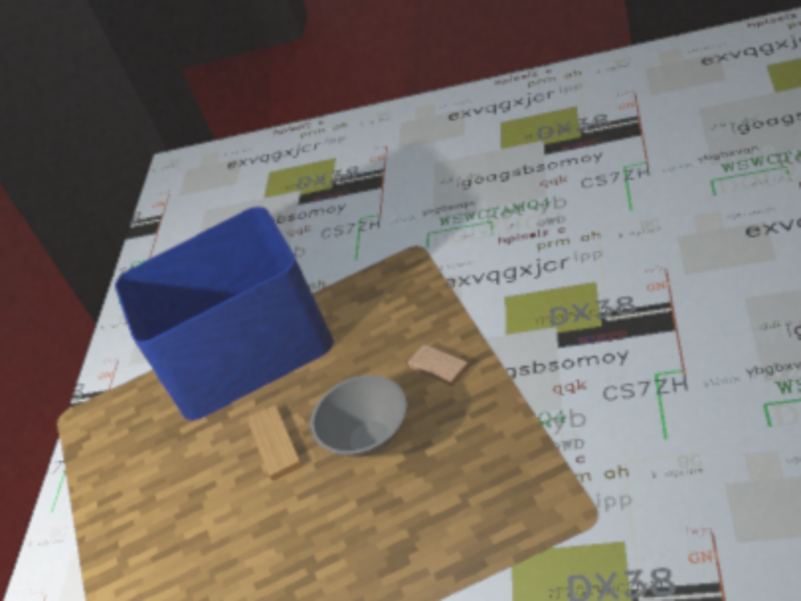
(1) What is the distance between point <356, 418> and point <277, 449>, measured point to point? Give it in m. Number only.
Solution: 0.082
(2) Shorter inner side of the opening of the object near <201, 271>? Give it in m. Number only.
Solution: 0.121
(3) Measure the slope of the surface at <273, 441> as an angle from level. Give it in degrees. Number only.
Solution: 0
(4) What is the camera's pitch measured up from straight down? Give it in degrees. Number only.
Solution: 48
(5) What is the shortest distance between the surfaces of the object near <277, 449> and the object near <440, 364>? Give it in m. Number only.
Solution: 0.136
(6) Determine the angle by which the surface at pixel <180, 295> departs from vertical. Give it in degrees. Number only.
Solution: 0
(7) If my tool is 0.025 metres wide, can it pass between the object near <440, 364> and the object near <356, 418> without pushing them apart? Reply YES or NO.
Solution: YES
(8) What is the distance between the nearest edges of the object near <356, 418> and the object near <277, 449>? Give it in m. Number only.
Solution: 0.034
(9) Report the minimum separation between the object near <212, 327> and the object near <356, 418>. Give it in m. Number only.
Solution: 0.087
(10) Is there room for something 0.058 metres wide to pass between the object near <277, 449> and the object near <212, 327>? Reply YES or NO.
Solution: NO
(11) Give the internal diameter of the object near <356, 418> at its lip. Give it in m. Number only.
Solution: 0.086
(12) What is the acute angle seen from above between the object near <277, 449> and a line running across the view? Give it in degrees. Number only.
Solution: 68
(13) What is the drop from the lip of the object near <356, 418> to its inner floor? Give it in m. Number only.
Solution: 0.037
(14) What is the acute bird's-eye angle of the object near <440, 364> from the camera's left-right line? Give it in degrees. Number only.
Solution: 40
